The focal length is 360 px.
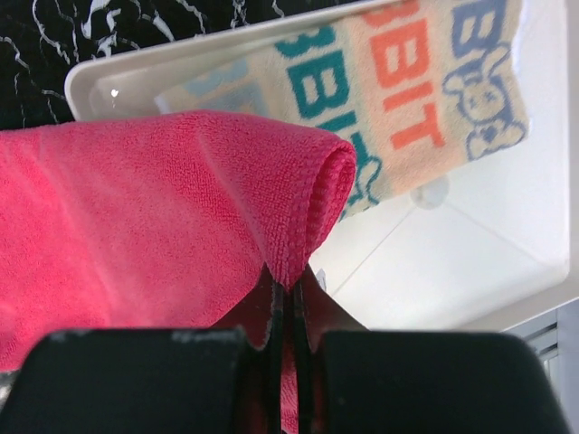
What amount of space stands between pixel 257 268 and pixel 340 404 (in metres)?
0.121

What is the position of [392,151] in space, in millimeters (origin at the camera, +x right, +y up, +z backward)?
(72, 51, -259)

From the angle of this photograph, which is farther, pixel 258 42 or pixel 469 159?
pixel 469 159

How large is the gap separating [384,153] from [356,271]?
10.3 cm

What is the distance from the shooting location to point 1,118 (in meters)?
0.228

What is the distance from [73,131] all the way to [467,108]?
0.873 ft

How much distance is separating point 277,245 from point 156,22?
0.203 meters

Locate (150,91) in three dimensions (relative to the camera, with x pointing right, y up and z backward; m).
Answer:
(-0.087, 0.079, -0.215)

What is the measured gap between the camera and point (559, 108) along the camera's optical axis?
30.6 centimetres

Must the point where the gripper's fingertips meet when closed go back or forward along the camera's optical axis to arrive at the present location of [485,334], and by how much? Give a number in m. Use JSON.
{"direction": "back", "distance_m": 0.115}

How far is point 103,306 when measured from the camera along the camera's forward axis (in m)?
0.231

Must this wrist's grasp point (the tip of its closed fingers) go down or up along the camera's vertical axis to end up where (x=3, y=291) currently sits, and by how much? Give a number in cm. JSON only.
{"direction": "down", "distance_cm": 2.7}

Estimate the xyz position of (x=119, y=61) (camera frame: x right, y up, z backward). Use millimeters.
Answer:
(-97, 89, -196)

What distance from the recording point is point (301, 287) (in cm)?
10.7

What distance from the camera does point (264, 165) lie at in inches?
5.15

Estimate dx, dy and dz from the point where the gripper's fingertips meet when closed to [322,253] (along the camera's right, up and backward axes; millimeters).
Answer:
(26, -7, -141)

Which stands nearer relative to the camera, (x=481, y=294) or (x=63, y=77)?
(x=63, y=77)

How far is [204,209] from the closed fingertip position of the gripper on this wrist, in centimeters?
4.7

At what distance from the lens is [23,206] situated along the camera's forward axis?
0.216 m

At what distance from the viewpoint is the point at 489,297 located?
345 mm

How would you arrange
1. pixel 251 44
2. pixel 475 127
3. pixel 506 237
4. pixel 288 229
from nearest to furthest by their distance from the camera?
pixel 288 229
pixel 251 44
pixel 475 127
pixel 506 237

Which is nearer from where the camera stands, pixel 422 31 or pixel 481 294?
pixel 422 31

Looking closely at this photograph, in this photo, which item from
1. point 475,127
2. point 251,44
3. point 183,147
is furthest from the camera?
point 475,127

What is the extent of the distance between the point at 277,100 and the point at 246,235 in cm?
10.9

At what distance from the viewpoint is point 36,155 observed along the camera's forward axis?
20.4 centimetres

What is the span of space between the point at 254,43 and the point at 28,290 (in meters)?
0.218

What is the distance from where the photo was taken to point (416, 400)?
1.18 inches
